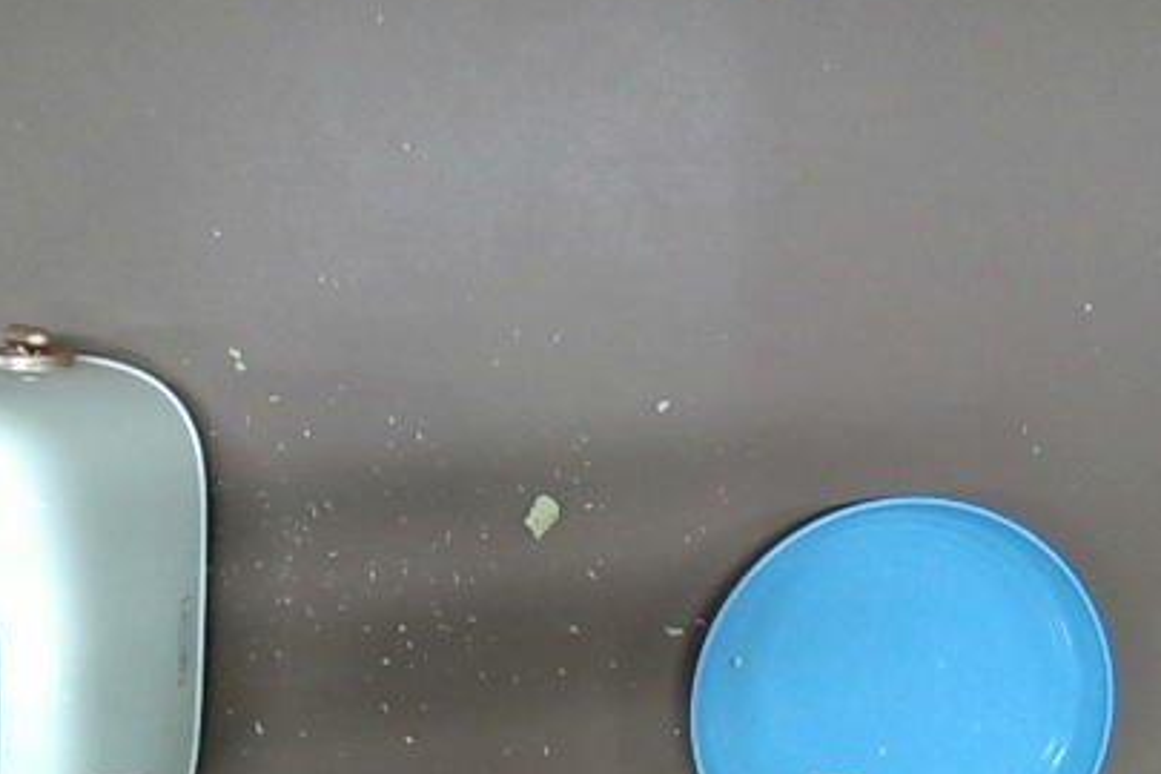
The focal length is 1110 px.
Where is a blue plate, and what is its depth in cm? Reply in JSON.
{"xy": [910, 649], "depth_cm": 52.4}
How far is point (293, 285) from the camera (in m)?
0.502
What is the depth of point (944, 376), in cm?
52.0
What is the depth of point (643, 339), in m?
0.512
